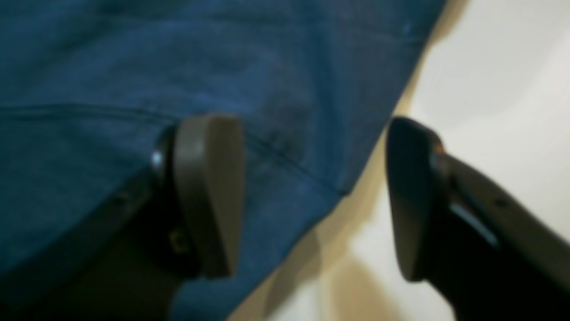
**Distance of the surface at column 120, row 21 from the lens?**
The camera is 17.5 cm from the surface at column 120, row 21.

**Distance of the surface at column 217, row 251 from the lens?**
The camera is 9.4 cm from the surface at column 217, row 251.

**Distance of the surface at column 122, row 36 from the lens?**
The camera is 17.4 cm from the surface at column 122, row 36.

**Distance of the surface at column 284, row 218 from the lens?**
The camera is 16.2 cm from the surface at column 284, row 218.

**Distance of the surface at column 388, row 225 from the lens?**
The camera is 16.0 cm from the surface at column 388, row 225.

